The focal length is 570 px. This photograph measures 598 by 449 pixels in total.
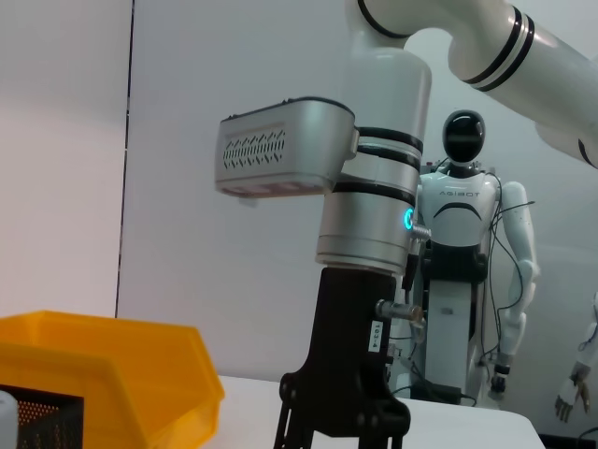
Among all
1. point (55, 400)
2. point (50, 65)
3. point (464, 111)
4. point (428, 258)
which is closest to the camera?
point (55, 400)

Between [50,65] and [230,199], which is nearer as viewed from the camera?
[50,65]

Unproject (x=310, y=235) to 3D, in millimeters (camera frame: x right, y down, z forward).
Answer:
(26, 12, 819)

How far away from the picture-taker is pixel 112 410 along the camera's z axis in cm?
43.0

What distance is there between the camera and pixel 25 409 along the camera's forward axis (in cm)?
37.8

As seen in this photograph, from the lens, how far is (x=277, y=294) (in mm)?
827

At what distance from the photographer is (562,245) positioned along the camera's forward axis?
2.40m

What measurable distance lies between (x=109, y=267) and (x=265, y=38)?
40.6 cm

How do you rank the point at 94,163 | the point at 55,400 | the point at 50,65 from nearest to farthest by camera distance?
the point at 55,400
the point at 50,65
the point at 94,163

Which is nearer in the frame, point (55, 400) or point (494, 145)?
point (55, 400)

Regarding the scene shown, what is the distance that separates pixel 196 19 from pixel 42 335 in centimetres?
50.2

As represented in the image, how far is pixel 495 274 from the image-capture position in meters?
2.33

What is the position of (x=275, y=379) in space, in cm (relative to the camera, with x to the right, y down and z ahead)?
(-2.5, 22.2, 82.8)

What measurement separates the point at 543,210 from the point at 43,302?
2.17 meters

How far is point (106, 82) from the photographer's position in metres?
0.81

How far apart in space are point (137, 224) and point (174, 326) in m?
0.35

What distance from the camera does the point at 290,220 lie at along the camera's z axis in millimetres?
824

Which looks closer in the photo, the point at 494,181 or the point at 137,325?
the point at 137,325

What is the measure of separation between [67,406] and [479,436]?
0.47 m

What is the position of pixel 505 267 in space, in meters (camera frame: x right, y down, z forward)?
(0.859, 0.167, 2.319)

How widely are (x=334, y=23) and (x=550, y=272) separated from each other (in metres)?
1.95

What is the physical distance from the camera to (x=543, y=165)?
7.893ft

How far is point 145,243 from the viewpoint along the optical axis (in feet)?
2.83
